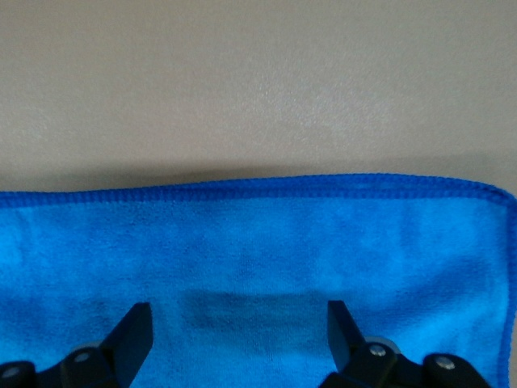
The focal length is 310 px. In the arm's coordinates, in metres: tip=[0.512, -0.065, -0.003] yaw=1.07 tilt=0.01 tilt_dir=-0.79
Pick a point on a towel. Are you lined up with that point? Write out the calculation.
Towel: pixel (258, 267)
Where the gripper would land: (239, 309)
Error right in the image: about 0.010 m
Error up in the image: about 0.025 m
Image right, in the arm's axes = (cos(yaw), sin(yaw)) = (cos(1.07), sin(1.07)) = (0.480, 0.877)
Image up, in the arm's axes = (-sin(yaw), cos(yaw)) = (-0.877, 0.480)
Move = error right * image right + error up * image up = 0.010 * (0.480, 0.877) + 0.025 * (-0.877, 0.480) = (-0.017, 0.021) m
Target = tip + move = (0.512, -0.065) + (-0.017, 0.021) = (0.495, -0.044) m
Distance to move = sqrt((-0.017)^2 + 0.021^2) = 0.027 m
Lined up (within 0.02 m)? 0.027 >= 0.02, so no
